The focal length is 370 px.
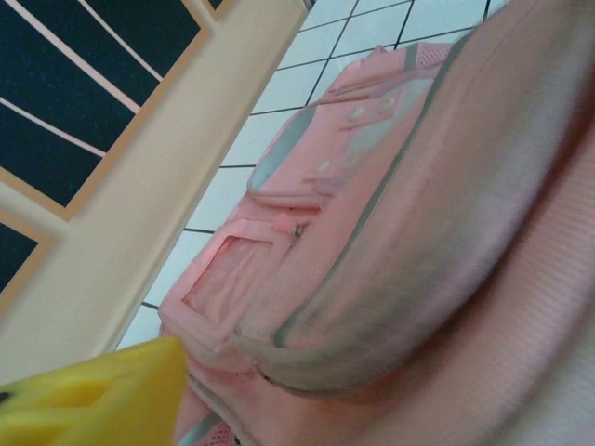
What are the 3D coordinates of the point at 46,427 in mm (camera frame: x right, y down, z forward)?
(-40, 33, 58)

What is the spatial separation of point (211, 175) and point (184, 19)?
20.9cm

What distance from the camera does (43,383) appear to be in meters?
0.068

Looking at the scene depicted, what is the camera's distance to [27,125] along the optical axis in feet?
1.154

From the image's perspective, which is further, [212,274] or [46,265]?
[46,265]

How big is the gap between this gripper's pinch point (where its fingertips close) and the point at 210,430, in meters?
0.176

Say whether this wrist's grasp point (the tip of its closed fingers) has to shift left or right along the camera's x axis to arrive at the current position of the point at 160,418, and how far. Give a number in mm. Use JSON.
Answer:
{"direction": "left", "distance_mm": 31}

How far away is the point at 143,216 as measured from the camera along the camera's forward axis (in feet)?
1.483

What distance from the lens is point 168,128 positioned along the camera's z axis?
0.476 m

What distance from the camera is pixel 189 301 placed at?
0.983ft

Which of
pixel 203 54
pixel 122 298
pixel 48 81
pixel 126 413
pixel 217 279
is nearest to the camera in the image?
pixel 126 413

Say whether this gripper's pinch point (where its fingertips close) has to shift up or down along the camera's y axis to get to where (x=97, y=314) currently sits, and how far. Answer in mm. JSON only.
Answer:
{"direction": "down", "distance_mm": 66}

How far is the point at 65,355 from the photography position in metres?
0.386

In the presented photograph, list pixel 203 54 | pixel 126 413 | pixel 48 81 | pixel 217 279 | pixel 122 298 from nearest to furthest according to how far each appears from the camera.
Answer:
pixel 126 413, pixel 217 279, pixel 48 81, pixel 122 298, pixel 203 54

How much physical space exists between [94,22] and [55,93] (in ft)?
0.309

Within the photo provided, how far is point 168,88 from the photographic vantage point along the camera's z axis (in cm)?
47.4

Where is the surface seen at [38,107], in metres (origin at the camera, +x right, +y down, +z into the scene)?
(-0.253, -0.116, 0.358)

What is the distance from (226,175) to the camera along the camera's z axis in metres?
0.481

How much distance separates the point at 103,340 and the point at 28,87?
0.275 meters

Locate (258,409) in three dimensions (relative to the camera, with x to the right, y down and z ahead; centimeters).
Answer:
(-2.1, 10.3, 20.5)

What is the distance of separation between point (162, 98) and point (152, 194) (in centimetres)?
12.5

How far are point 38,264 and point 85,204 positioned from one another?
76 millimetres

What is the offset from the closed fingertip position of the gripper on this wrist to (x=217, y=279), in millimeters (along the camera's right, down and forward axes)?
(-65, 10, 205)

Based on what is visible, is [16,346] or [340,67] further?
[340,67]

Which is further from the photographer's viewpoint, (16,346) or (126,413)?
(16,346)

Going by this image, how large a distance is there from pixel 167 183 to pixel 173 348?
42.5 centimetres

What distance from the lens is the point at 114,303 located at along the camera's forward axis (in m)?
0.426
